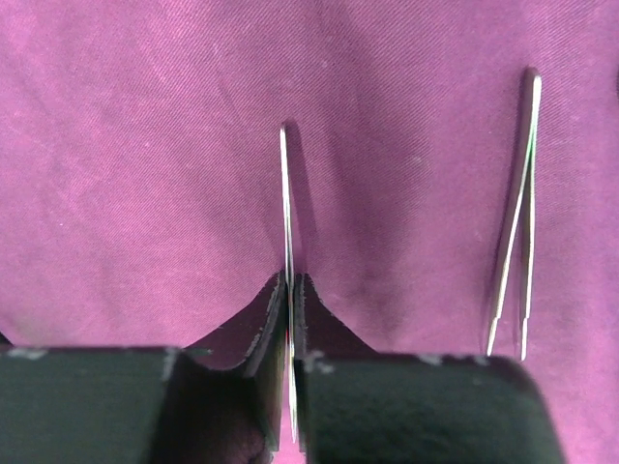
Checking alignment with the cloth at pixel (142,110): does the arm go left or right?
left
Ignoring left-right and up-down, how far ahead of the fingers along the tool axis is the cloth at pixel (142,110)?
roughly 27 mm
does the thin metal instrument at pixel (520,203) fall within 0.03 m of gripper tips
no
